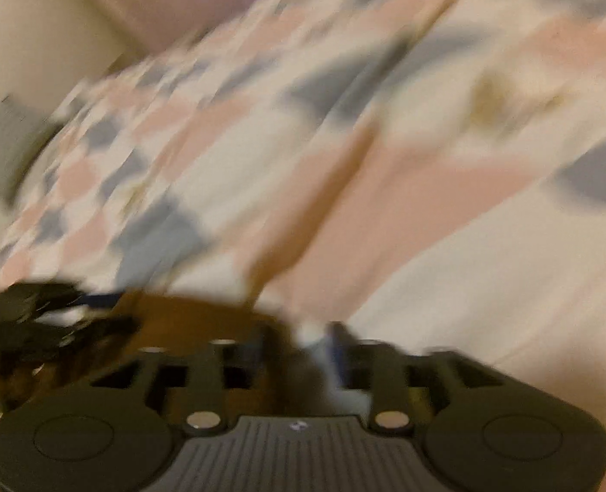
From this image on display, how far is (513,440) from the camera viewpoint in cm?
4.3

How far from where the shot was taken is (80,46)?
104.5cm

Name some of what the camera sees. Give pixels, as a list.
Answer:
- brown garment (201,315)
- grey pillow (3,147)

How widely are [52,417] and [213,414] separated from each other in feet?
0.119

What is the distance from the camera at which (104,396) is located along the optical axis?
0.056 metres

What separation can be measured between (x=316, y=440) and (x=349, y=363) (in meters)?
0.038

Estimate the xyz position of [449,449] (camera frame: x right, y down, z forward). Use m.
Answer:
(0.026, 0.035, 0.044)

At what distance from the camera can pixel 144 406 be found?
0.183ft

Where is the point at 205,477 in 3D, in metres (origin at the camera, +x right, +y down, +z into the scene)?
(-0.016, 0.037, 0.041)

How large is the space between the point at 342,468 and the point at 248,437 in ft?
0.061

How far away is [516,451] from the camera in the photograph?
0.041 metres

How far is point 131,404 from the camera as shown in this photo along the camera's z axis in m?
0.056

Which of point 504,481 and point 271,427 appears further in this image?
point 271,427

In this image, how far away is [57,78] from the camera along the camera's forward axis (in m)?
1.014

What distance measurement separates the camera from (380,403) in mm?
62
